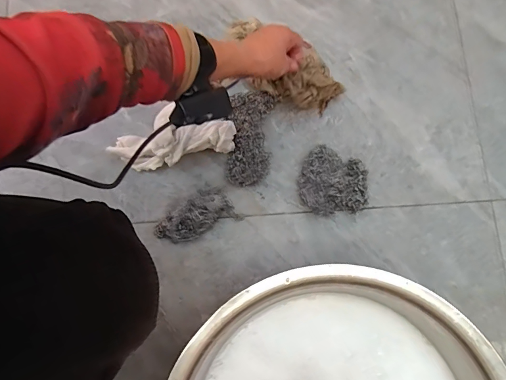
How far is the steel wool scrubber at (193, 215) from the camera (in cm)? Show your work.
Endpoints: (154, 233), (230, 200)
Real size ≈ 12.8 cm
Size in pixels = √((230 − 154)² + (233 − 200)²) = 83 px
Focal length ≈ 380 px
Depth = focal length × real size ÷ size in pixels = 380 × 12.8 ÷ 83 = 58.6 cm
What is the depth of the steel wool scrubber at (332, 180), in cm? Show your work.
Endpoints: (296, 181), (367, 182)
Real size ≈ 11.3 cm
Size in pixels = √((367 − 296)² + (182 − 181)²) = 71 px
Depth = focal length × real size ÷ size in pixels = 380 × 11.3 ÷ 71 = 60.5 cm
